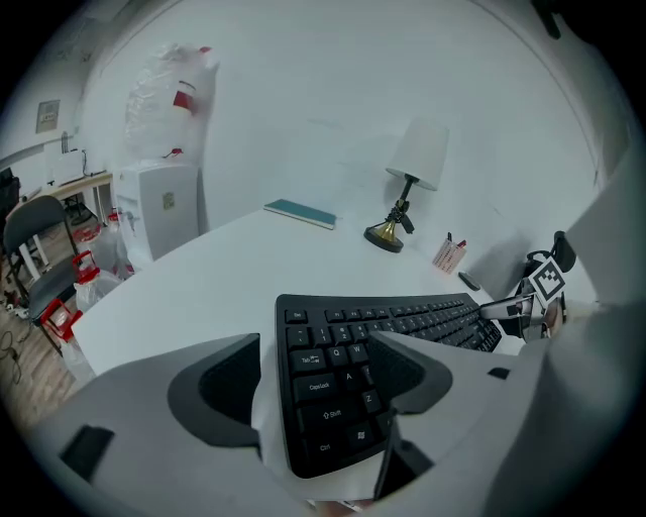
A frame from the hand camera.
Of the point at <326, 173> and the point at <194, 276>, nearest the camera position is the point at <194, 276>.
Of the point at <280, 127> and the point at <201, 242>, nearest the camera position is the point at <201, 242>.
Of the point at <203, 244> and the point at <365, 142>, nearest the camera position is the point at <203, 244>.
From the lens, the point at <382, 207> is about 20.2 inches away.
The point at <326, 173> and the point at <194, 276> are 19.3 inches apart.
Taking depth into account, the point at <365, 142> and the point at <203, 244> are 21.0 inches apart.
